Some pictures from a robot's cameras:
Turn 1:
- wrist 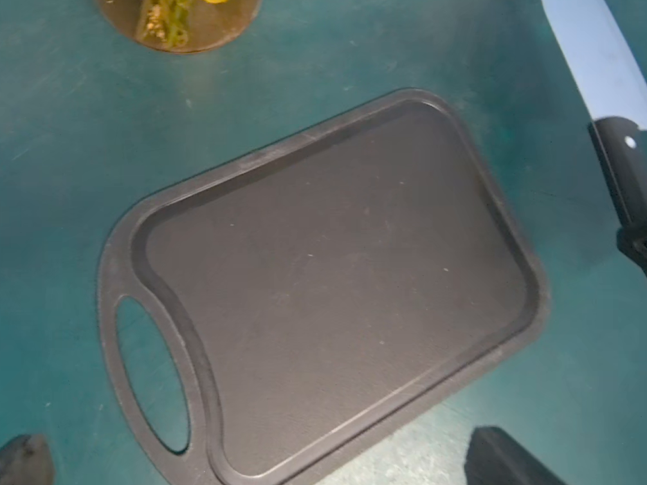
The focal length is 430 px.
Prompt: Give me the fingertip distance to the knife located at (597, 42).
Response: 0.369 m.

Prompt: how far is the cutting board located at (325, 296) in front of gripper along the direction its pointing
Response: 0.174 m.

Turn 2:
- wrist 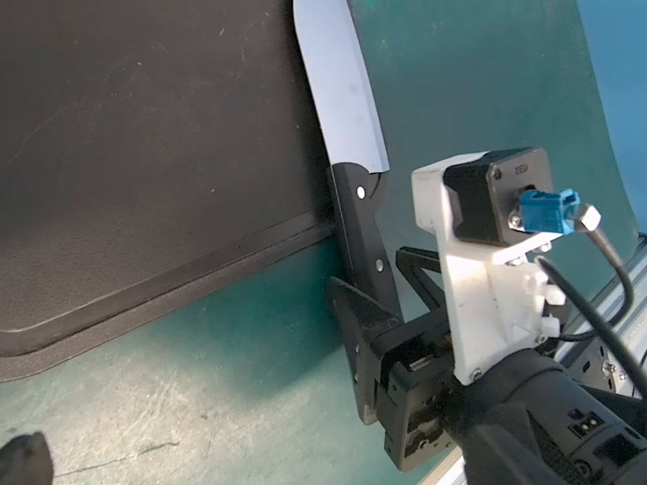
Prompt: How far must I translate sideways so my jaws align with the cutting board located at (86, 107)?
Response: Left 0.087 m.

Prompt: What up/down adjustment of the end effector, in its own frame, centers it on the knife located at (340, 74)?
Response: Up 0.017 m.

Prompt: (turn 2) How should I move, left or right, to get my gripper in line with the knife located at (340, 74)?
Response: Right.

